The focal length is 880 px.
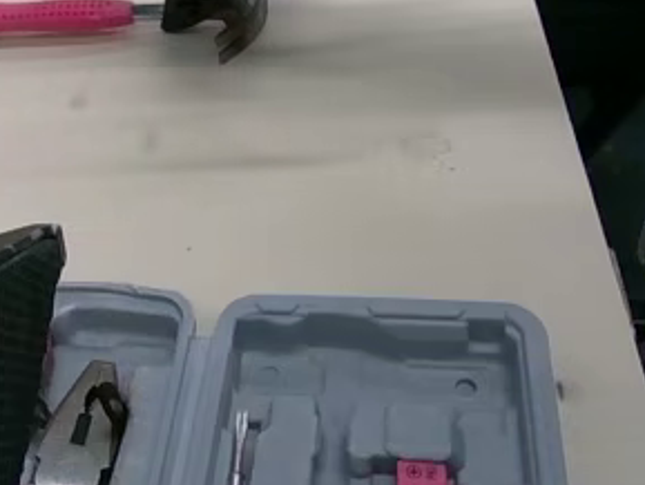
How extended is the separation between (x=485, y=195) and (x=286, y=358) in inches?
4.55

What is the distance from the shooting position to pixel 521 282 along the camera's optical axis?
0.34m

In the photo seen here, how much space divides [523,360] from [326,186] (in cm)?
12.2

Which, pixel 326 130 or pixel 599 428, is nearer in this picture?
pixel 599 428

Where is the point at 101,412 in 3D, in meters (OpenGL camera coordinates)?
(-0.076, -0.058, -0.306)

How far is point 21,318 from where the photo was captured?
0.09m

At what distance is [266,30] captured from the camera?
46.4cm

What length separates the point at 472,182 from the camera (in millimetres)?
381

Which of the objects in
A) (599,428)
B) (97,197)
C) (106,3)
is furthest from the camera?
(106,3)

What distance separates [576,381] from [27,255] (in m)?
0.26

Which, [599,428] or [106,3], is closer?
[599,428]

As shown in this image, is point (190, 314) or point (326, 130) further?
point (326, 130)

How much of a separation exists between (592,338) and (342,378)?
9.1 cm

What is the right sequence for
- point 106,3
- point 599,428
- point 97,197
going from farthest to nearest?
point 106,3 > point 97,197 > point 599,428

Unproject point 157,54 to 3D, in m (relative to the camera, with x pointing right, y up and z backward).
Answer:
(-0.088, 0.100, -0.462)

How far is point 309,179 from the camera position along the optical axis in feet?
1.28

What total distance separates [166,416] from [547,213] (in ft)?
0.57

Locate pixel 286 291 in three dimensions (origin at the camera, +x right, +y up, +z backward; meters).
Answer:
(-0.014, -0.018, -0.349)

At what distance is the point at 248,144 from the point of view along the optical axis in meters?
0.41

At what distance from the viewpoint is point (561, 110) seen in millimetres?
406

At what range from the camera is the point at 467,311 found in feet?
1.04

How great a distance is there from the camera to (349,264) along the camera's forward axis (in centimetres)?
35.6

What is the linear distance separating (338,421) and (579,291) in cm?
10.7
